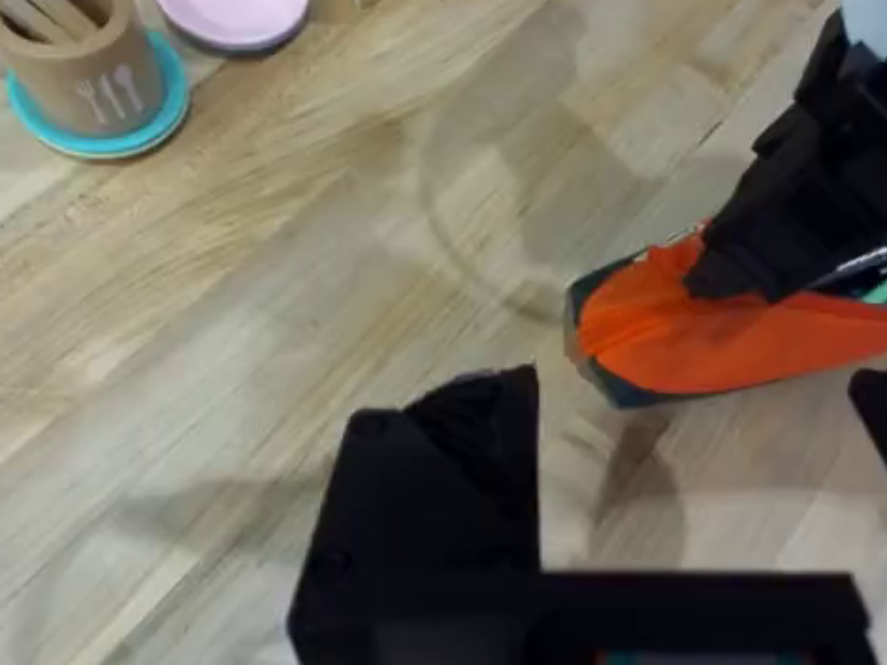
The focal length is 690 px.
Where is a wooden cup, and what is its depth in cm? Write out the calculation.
Position in the image: (91, 80)
Opposite edges: (21, 81), (143, 32)
Span in pixels = √((143 − 21)² + (81 − 32)²) = 131 px
Physical span ≈ 5.6 cm
Depth = focal length × physical span / span in pixels = 690 × 5.6 / 131 = 29.5 cm
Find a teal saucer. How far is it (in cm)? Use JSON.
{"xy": [125, 145], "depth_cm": 33.9}
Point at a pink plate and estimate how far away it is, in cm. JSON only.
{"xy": [241, 17], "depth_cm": 37.9}
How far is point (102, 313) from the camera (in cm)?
32.8
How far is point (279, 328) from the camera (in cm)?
34.6
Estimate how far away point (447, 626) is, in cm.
9.4
